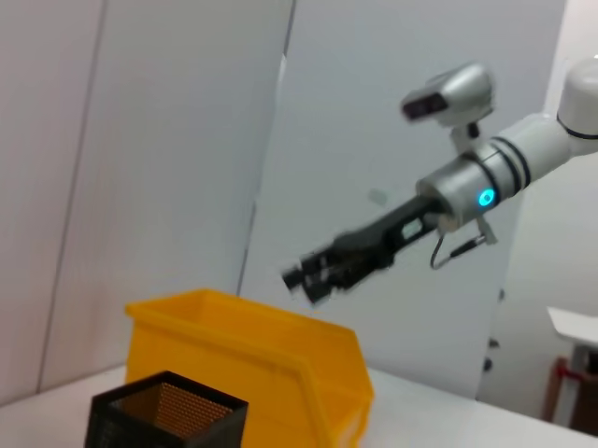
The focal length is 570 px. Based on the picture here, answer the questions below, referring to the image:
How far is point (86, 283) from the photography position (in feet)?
1.976

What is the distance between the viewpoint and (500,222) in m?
0.811

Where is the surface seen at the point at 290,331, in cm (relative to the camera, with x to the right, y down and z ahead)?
(-0.3, 10.9, 58.7)

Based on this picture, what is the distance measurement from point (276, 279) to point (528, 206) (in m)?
1.949

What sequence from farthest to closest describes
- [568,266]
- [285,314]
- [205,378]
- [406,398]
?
[568,266] → [406,398] → [285,314] → [205,378]

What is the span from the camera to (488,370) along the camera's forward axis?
1783 mm

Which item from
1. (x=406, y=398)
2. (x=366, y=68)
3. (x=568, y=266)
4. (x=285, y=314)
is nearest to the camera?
(x=285, y=314)

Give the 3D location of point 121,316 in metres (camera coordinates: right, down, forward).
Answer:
(-0.200, 0.106, 0.671)

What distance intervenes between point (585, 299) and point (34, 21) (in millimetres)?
2543

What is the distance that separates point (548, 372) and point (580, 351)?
50.9 cm

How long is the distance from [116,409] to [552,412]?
2.484 meters

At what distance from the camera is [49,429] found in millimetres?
507

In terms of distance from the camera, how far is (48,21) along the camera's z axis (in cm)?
48.8

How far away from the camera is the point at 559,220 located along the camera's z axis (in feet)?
8.207

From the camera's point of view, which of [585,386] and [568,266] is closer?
[585,386]

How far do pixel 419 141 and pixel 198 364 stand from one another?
1.647 feet

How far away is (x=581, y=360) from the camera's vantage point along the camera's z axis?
6.859 feet

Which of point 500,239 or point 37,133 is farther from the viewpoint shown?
point 500,239

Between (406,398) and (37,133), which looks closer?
(37,133)

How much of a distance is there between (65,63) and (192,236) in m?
0.310

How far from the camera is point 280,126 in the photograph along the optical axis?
908mm

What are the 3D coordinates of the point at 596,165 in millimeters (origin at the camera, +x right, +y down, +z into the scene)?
(1290, -259, 2444)

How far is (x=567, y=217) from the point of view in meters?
2.490
